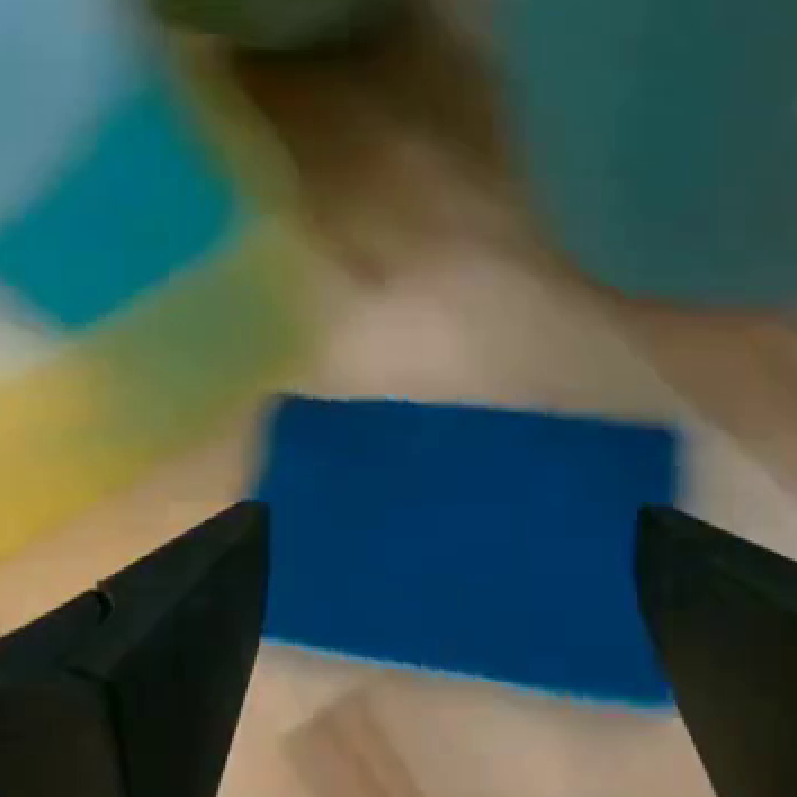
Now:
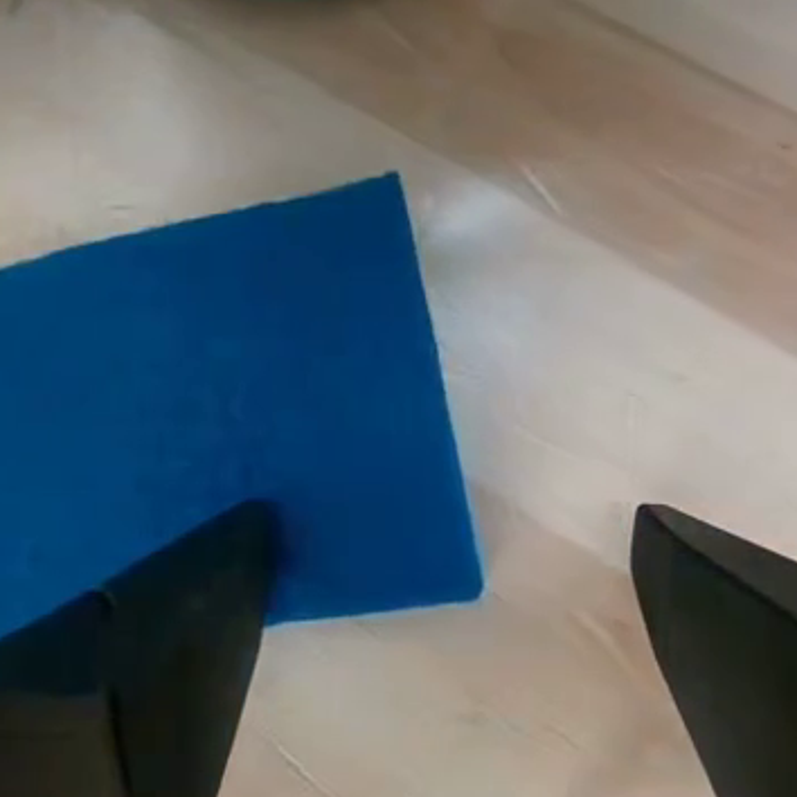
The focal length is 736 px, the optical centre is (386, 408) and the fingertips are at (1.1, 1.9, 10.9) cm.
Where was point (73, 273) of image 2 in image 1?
[465, 414]
